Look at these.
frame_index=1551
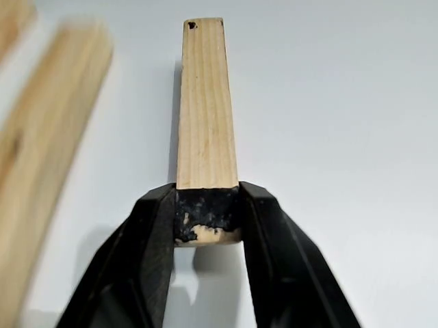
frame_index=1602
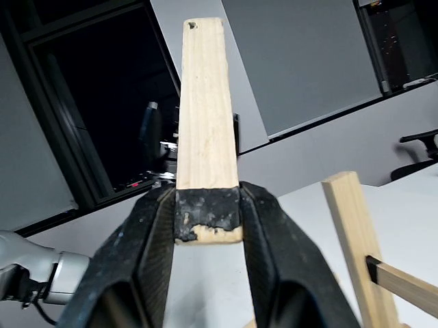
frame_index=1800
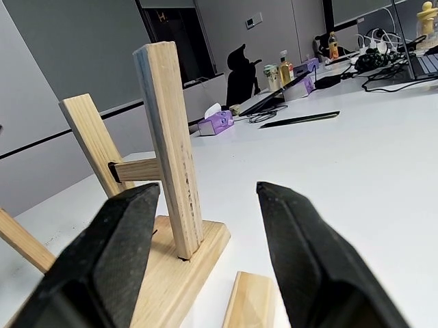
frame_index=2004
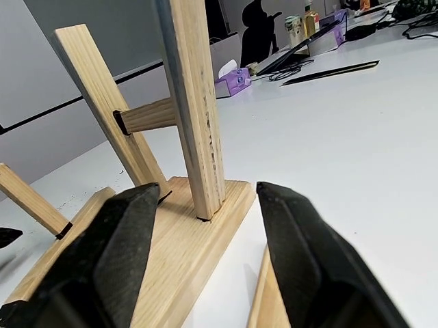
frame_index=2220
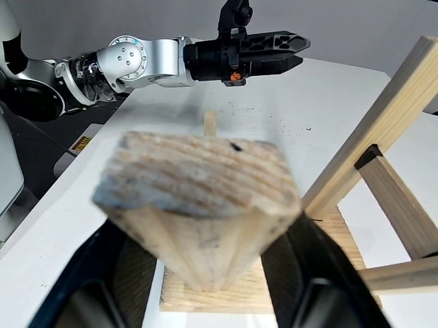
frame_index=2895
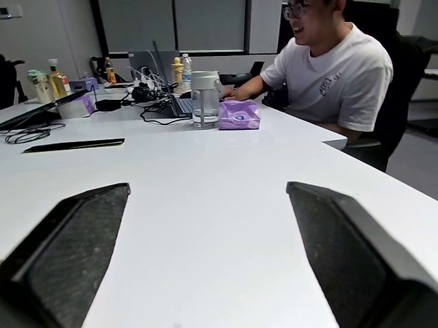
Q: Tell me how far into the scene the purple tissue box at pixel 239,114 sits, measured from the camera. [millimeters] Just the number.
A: 586
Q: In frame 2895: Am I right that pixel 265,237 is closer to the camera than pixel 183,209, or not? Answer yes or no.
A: Yes.
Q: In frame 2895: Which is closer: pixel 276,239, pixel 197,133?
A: pixel 276,239
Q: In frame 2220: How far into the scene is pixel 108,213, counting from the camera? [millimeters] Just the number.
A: 56
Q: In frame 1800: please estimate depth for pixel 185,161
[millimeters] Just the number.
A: 205
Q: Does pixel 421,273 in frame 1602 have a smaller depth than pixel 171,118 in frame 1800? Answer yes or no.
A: No.
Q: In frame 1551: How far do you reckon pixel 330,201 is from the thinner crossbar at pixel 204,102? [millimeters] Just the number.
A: 84
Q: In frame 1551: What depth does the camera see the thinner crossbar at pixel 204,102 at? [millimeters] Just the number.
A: 111
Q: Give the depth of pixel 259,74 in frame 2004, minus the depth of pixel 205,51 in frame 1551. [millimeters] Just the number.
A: 694
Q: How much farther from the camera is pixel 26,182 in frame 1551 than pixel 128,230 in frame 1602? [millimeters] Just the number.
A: 34
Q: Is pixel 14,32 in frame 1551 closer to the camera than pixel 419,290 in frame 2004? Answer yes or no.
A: No.
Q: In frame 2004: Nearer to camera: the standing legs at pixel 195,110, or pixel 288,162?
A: standing legs at pixel 195,110
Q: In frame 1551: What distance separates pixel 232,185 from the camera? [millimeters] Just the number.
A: 89
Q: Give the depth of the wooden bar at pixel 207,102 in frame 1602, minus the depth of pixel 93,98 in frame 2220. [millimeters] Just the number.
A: -212
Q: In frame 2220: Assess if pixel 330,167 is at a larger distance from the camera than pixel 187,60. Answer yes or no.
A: No.
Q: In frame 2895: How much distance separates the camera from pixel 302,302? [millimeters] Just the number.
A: 175
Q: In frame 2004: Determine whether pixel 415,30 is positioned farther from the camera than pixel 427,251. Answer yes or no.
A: Yes.
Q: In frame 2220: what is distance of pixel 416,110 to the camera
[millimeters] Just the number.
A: 168
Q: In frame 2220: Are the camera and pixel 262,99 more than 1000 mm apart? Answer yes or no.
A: No.
